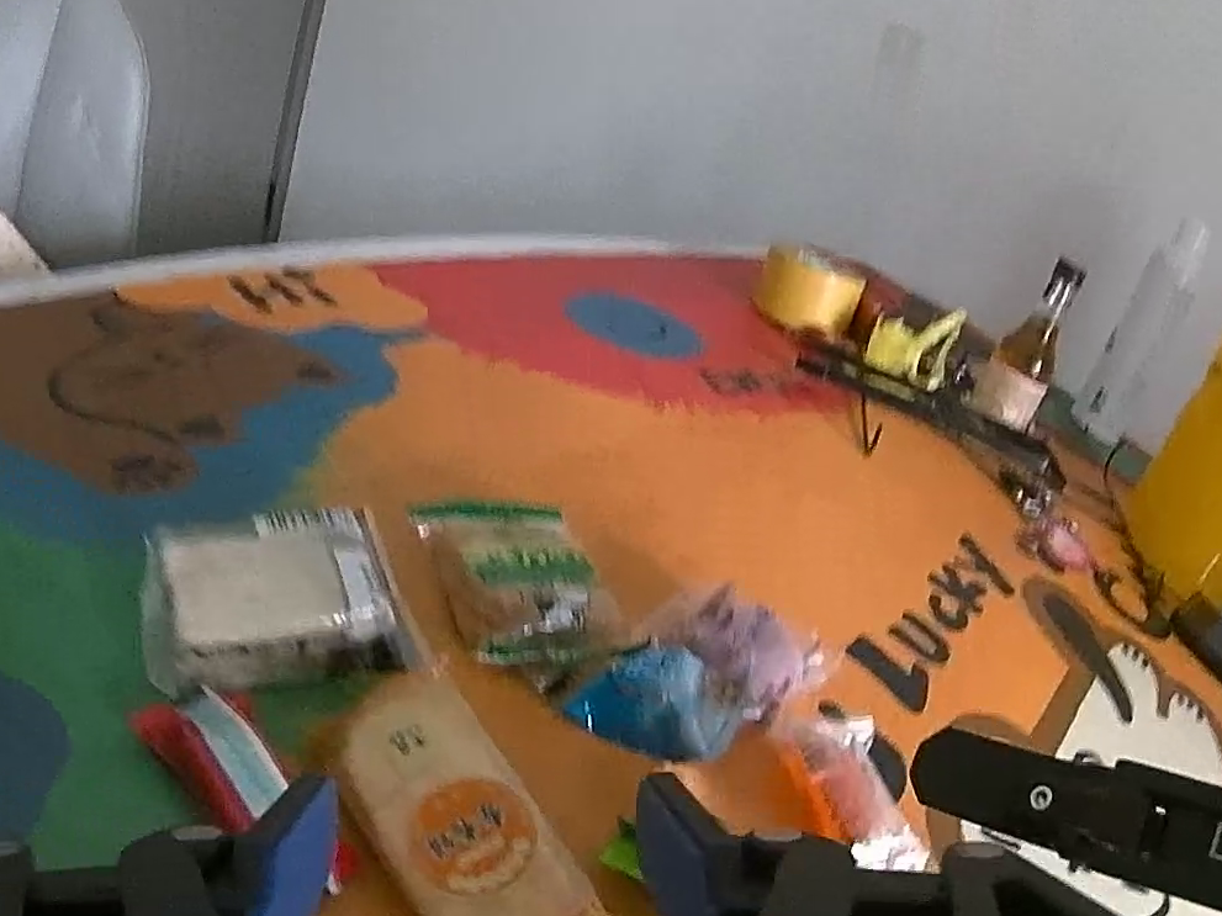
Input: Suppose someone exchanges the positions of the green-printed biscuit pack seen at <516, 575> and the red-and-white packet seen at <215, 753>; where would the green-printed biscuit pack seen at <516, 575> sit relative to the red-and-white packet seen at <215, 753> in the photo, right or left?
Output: left
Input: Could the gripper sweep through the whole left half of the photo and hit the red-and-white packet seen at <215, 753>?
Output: yes
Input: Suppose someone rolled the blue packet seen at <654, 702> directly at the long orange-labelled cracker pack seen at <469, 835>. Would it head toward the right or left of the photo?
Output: left
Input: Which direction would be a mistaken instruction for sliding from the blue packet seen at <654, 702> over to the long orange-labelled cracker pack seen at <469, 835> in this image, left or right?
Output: right
